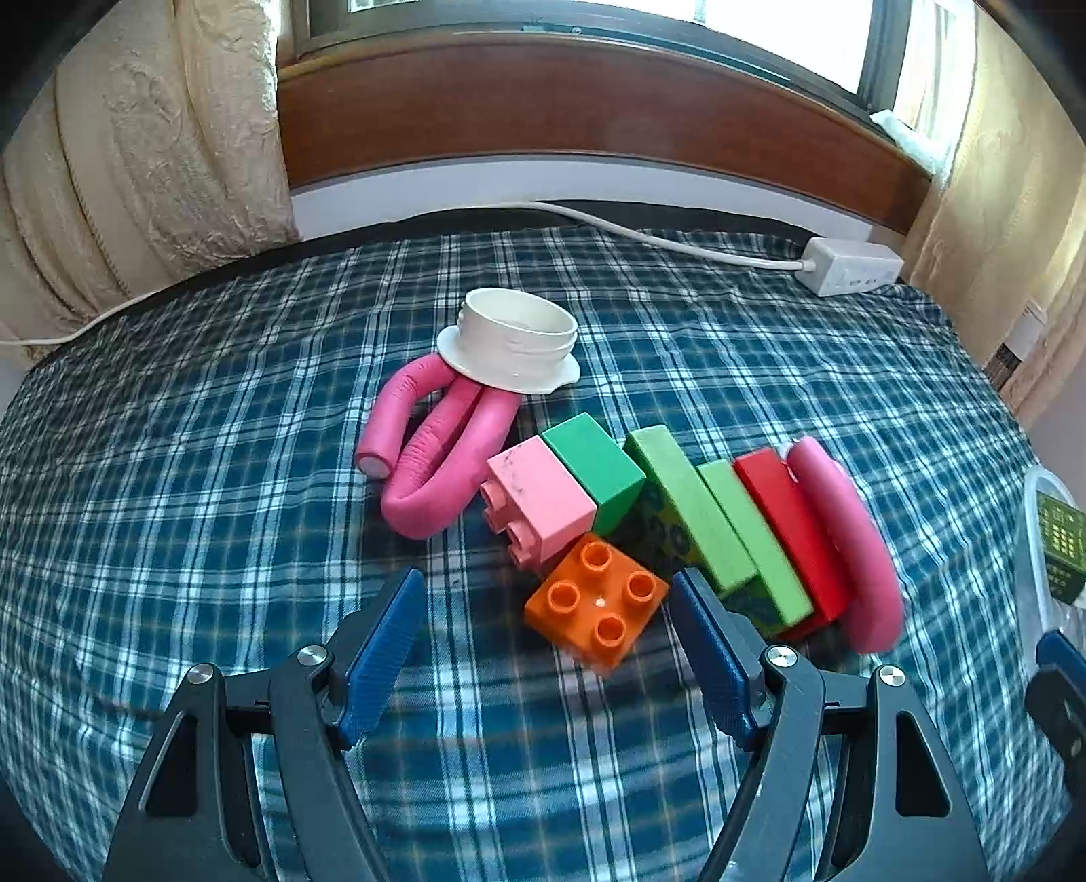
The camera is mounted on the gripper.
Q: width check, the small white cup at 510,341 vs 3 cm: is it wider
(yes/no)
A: Yes.
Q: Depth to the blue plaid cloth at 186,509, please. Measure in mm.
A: 137 mm.
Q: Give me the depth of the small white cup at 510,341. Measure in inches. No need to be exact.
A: 6 in.
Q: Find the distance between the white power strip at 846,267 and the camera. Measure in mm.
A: 253 mm.
